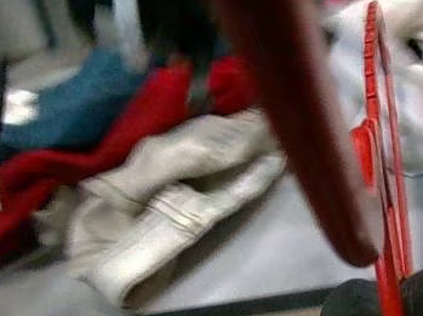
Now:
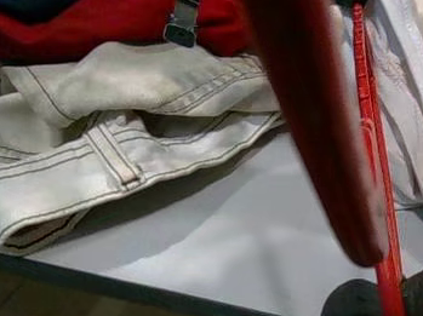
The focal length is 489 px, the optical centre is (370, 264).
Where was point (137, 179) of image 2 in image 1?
[201, 226]
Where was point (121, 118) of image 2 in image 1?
[174, 188]
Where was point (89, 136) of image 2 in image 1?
[155, 208]
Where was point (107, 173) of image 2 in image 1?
[177, 229]
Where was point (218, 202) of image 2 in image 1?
[269, 224]
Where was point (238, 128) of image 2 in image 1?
[265, 165]
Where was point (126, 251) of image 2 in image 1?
[210, 283]
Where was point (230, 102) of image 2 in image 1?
[252, 147]
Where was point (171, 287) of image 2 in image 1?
[252, 295]
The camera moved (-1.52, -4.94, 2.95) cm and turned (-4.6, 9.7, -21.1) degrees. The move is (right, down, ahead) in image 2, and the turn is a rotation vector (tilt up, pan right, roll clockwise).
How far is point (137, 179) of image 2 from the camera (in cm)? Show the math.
In image 1: (201, 226)
Lens distortion: small
Corrected for the turn = (201, 226) rotated by (4.6, -9.7, 21.1) degrees = (136, 103)
Shift in y = 103 - 179 = -76 px
Pixels from centre = 103 - 264 = -161 px
Depth = (focal length · move down - pixels from centre · move ahead) / shift = (489 · (-4.94) - (-161) · 2.95) / (-76) = (-2415.66 - (-474.95)) / (-76) = -1940.71 / (-76) = 25.5 cm
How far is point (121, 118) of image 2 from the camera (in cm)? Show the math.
In image 1: (174, 188)
Lens distortion: small
Corrected for the turn = (174, 188) rotated by (4.6, -9.7, 21.1) degrees = (120, 51)
Shift in y = 51 - 118 = -67 px
Pixels from centre = 51 - 264 = -213 px
Depth = (focal length · move down - pixels from centre · move ahead) / shift = (489 · (-4.94) - (-213) · 2.95) / (-67) = (-2415.66 - (-628.35)) / (-67) = -1787.31 / (-67) = 26.7 cm
